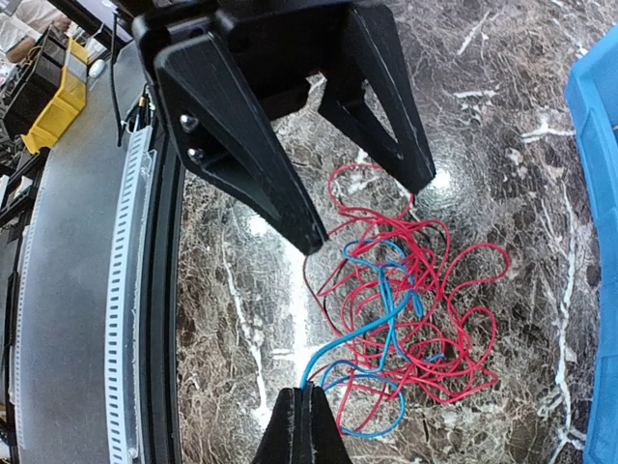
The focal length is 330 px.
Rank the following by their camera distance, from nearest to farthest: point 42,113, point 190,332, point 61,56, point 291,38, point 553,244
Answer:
point 291,38, point 553,244, point 190,332, point 42,113, point 61,56

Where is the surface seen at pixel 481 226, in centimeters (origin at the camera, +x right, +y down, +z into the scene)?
(13.4, -0.5, 21.9)

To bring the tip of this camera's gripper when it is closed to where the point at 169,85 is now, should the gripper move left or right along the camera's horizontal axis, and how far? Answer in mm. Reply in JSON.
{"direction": "left", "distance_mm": 43}

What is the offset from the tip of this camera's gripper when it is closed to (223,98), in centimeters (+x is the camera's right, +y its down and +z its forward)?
(-2.4, -9.3, 0.0)

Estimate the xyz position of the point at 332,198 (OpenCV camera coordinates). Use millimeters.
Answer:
(28, -29, 277)

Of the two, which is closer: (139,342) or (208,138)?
(208,138)

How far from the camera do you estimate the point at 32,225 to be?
550 millimetres

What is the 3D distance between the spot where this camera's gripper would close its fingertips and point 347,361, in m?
0.149

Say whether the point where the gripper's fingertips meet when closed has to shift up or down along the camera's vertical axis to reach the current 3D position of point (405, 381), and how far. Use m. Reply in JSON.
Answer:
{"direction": "down", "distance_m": 0.053}

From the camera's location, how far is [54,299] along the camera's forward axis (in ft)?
1.402

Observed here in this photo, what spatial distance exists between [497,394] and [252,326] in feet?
0.659

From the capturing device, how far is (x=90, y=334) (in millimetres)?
361

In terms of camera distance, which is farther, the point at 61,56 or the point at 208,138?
the point at 61,56

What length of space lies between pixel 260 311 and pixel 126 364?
188 mm

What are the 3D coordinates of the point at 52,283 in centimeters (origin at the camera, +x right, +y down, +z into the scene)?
(-41.2, 8.4, 44.2)

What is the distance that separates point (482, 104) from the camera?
24.3 cm

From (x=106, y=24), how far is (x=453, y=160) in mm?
775

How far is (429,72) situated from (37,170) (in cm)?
85.7

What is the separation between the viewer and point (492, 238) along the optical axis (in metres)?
0.213

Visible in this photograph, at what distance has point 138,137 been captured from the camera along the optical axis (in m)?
0.436

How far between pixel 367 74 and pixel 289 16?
3.8 centimetres

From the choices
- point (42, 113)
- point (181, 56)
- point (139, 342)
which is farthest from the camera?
point (42, 113)

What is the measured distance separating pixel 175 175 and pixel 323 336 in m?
0.258

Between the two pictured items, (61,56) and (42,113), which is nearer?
(42,113)

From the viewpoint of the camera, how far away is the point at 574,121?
0.588ft

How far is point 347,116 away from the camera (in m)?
0.151

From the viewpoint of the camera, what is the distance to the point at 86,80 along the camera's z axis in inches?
26.01
